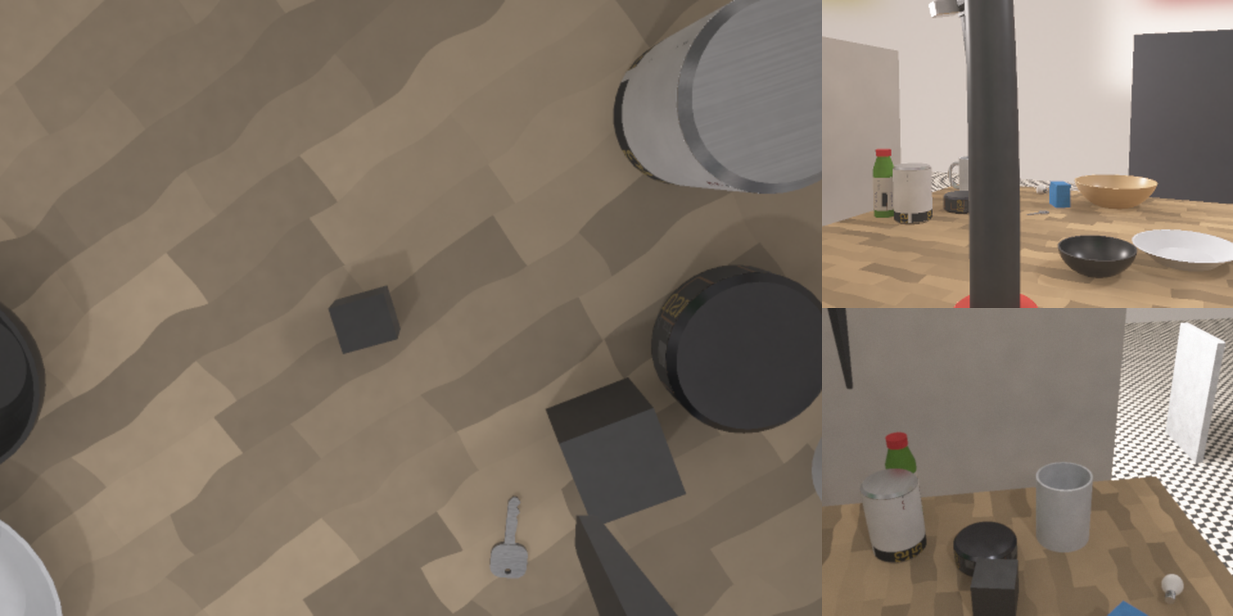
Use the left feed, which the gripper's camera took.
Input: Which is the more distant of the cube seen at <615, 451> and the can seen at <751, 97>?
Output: cube
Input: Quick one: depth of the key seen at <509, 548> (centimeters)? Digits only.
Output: 40.7
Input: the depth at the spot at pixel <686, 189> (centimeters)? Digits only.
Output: 36.2
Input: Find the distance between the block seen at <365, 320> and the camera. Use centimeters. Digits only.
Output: 36.2
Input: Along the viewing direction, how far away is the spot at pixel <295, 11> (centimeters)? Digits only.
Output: 35.5
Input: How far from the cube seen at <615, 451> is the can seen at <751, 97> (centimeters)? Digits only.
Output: 17.7
